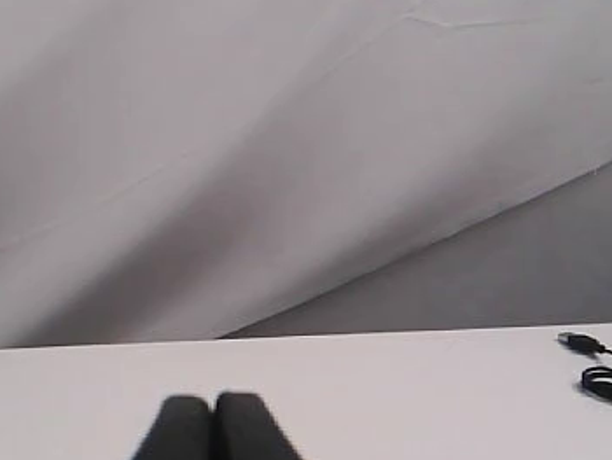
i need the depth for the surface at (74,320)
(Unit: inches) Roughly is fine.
I'd say 29in.
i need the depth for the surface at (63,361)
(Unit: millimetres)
Its depth is about 573mm.
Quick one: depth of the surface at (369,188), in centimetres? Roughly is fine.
I'd estimate 70cm.
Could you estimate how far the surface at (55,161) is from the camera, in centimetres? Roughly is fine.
Looks like 69cm.
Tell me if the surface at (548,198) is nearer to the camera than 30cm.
No
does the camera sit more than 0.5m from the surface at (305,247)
Yes
